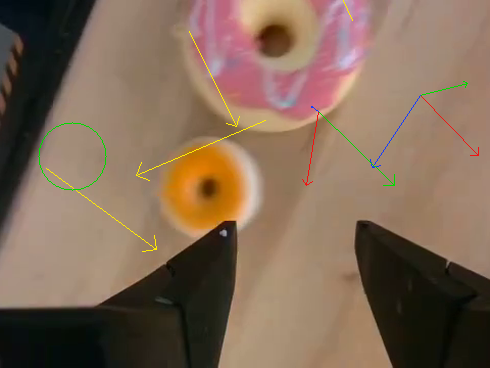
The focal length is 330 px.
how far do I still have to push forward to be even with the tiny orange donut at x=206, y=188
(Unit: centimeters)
It's 5.0 centimeters.
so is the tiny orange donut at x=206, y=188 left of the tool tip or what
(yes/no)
yes
